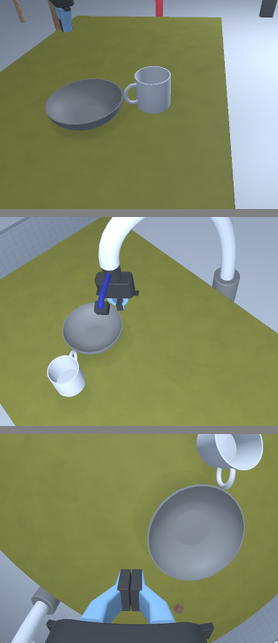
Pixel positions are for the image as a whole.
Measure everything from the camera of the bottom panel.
(1) Is the block at [179, 608] higher or lower than the gripper's aim point in the wrist camera, and by what distance? No need to be exact.
Solution: Looks like 24 cm down.
(2) camera to the bowl at [195, 532] distance pls
No need to be exact.
Solution: Roughly 33 cm.
(3) Forward gap along the tool axis between gripper tips and the block at [179, 608]? No need to be exact.
Solution: Still 18 cm.
